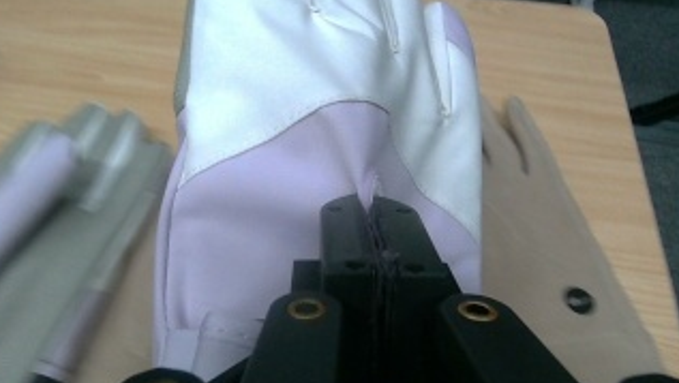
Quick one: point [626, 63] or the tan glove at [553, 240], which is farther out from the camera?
Point [626, 63], by depth.
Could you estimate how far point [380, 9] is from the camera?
It's roughly 16.5 centimeters from the lens.
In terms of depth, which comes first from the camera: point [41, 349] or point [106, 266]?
Point [41, 349], I think.
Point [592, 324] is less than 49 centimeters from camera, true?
Yes.
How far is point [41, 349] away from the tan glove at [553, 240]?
About 24.9 centimeters.
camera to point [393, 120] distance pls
About 14.6 centimeters from the camera.
